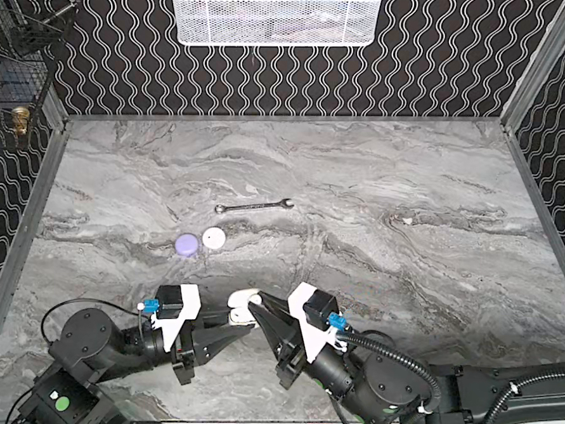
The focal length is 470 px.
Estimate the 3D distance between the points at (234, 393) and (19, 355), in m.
0.399
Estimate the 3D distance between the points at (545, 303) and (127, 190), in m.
0.905
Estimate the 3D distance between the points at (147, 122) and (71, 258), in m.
0.400
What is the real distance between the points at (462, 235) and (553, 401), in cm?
56.8
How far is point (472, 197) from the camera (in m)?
1.084
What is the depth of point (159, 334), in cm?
59.1
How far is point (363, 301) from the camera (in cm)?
92.9
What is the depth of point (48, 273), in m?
0.964
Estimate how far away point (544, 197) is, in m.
1.137
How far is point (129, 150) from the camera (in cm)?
116.7
